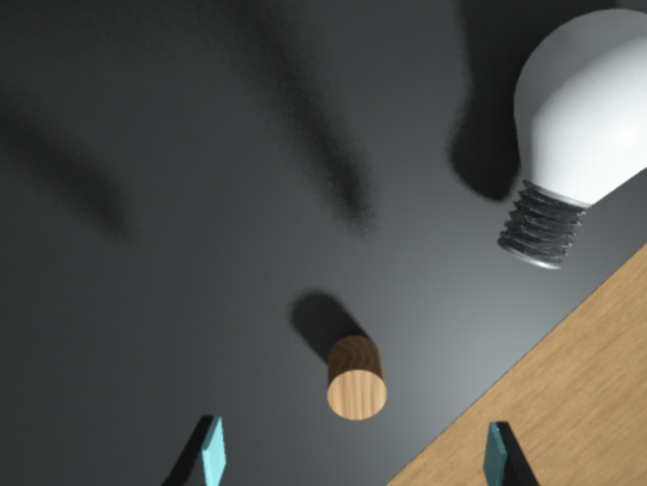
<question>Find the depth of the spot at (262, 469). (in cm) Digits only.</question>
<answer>25.6</answer>
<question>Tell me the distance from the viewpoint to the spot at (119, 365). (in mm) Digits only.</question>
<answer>237</answer>
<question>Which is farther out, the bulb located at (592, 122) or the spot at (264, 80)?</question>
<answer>spot at (264, 80)</answer>
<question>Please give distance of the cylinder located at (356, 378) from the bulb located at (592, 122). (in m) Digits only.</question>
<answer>0.127</answer>
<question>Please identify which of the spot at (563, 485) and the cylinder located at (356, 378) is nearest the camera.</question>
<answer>cylinder located at (356, 378)</answer>
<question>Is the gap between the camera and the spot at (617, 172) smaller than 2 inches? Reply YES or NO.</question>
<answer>NO.</answer>
